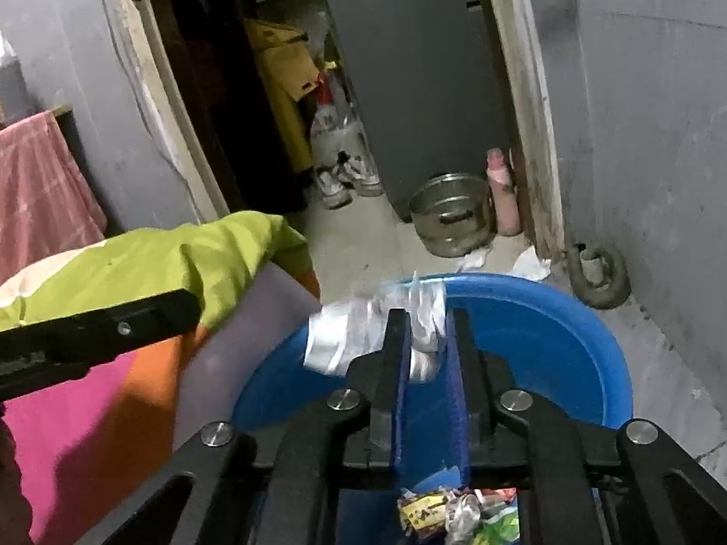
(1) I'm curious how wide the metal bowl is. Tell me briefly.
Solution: Looks like 8.3 inches.
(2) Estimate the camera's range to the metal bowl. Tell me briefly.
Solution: It's 41.5 inches away.
